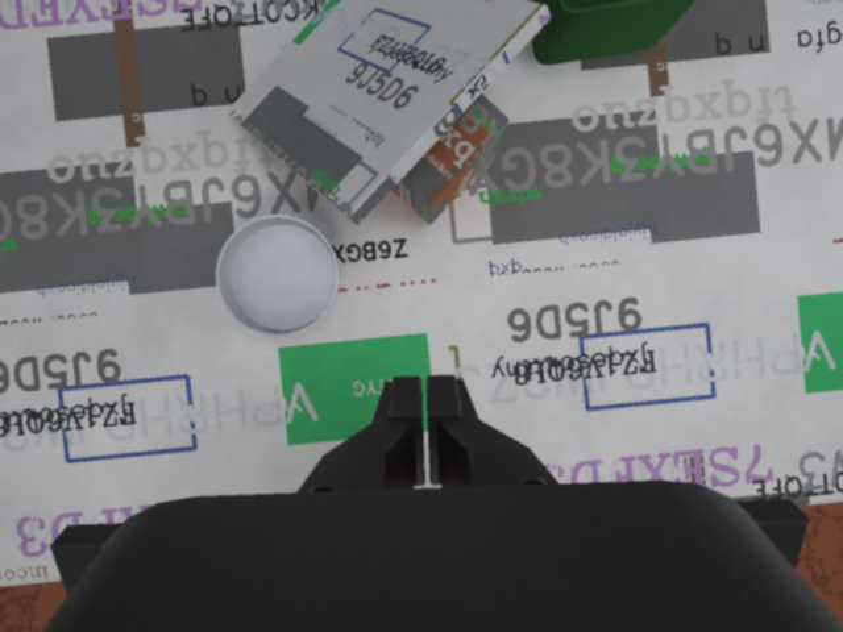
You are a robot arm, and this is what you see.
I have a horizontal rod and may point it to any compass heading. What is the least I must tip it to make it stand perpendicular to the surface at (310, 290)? Approx. 90 deg
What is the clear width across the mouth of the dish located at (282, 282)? Approx. 5.5 centimeters
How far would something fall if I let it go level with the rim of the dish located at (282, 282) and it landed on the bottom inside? Approx. 1.1 centimeters
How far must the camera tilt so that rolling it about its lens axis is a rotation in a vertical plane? Approx. 89 deg
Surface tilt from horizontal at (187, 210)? Approx. 0 deg
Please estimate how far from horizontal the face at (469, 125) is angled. Approx. 0 deg
